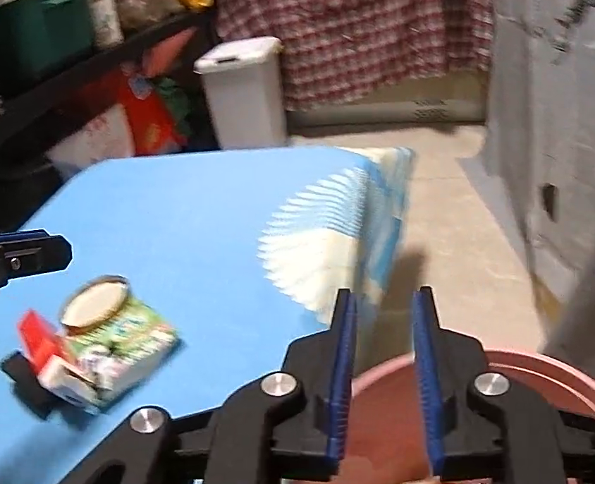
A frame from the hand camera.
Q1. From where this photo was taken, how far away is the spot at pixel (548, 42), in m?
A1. 0.429 metres

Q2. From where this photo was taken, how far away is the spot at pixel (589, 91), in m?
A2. 0.370 metres

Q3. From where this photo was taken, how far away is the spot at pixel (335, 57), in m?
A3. 1.181 metres

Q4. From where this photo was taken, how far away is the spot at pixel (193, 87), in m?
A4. 1.294 metres

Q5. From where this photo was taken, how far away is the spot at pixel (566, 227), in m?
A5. 0.502 metres

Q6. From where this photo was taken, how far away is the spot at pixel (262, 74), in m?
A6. 1.066 metres

